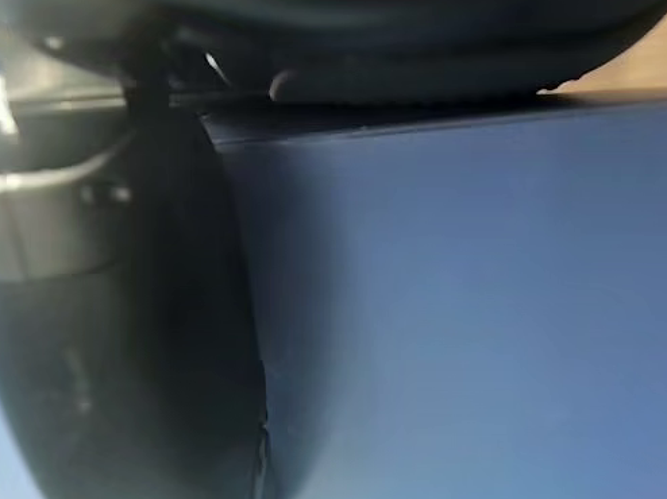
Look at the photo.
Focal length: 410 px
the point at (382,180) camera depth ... 7.0 cm
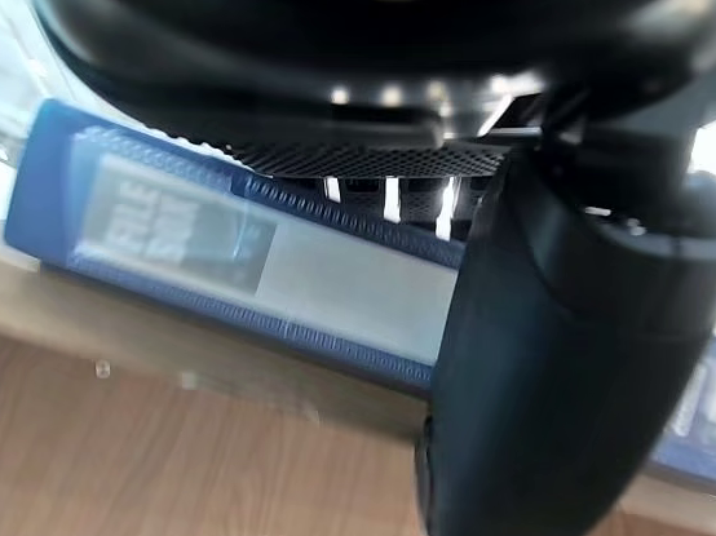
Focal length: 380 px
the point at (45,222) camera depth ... 9.9 cm
